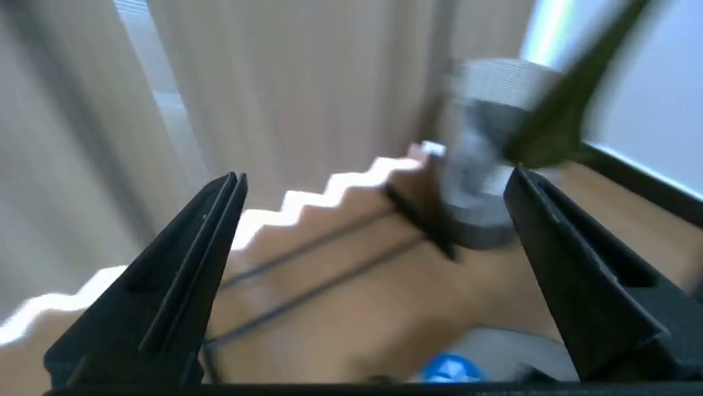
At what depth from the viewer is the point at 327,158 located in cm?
118.4

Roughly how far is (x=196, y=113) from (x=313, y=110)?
0.32 m

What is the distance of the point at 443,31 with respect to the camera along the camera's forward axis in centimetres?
111.5

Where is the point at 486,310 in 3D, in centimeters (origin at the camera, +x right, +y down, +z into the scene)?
(37.8, 30.4, 95.5)

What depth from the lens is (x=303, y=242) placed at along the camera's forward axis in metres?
1.14

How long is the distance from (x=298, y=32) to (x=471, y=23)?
617 mm

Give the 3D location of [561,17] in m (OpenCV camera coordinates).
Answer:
(0.788, -0.650, 1.289)

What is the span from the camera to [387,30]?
99.6 cm

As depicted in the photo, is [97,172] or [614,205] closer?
[97,172]

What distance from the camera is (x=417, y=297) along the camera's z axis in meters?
0.99

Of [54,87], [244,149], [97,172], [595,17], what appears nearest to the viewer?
[54,87]

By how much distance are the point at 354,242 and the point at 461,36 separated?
2.473 feet

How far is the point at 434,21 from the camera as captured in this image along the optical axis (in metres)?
1.07

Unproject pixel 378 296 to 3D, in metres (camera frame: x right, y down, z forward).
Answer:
(0.094, 0.277, 1.004)

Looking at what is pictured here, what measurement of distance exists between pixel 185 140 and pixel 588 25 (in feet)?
4.50

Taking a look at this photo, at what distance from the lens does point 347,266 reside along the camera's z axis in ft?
3.53

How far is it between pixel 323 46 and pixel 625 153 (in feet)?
3.85

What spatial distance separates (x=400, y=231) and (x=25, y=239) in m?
0.99

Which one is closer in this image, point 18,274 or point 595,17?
point 18,274

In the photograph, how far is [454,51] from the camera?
118.9 centimetres

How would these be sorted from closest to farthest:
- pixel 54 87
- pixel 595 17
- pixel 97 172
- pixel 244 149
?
pixel 54 87 < pixel 97 172 < pixel 244 149 < pixel 595 17

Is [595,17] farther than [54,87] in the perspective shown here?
Yes

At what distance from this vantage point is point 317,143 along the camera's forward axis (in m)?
1.12
